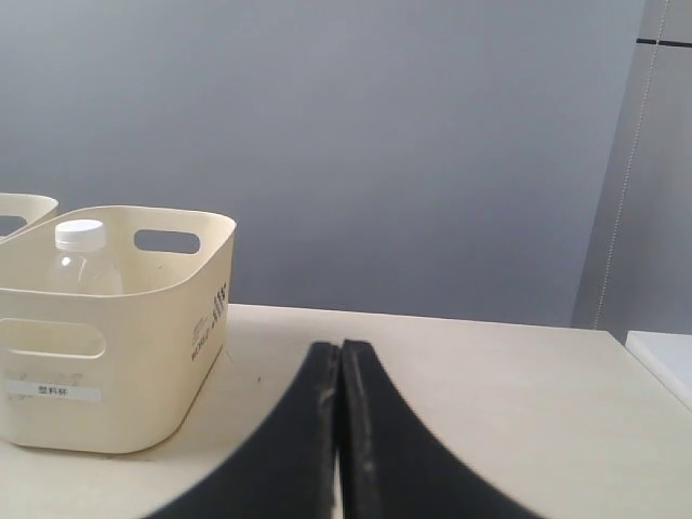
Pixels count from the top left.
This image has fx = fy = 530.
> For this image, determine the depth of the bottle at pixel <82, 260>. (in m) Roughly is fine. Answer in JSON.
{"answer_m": 0.49}
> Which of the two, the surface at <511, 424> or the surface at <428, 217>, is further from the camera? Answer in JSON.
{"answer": "surface at <428, 217>"}
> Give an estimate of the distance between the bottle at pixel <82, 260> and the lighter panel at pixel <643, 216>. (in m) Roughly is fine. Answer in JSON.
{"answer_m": 0.98}
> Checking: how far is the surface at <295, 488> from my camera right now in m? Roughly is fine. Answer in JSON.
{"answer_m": 0.06}
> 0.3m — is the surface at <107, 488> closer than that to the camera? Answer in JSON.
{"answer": false}
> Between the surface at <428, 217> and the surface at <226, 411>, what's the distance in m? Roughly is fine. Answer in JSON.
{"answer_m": 0.63}
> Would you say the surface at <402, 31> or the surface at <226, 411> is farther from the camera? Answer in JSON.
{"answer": "surface at <402, 31>"}
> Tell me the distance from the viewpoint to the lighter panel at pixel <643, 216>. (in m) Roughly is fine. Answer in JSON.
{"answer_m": 1.04}
